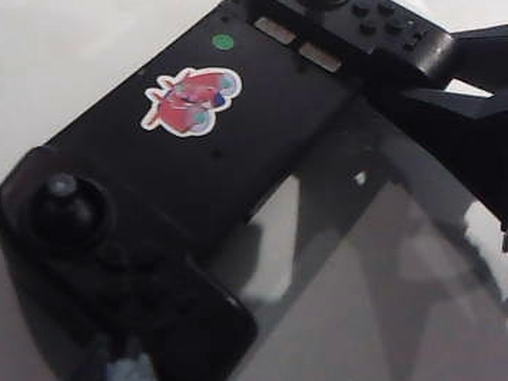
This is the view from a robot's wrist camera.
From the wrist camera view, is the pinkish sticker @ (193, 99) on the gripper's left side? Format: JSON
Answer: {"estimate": false}
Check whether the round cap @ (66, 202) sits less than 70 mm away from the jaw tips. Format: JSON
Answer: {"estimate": false}
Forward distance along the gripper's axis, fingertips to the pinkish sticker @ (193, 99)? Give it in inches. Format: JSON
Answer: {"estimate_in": 7.2}
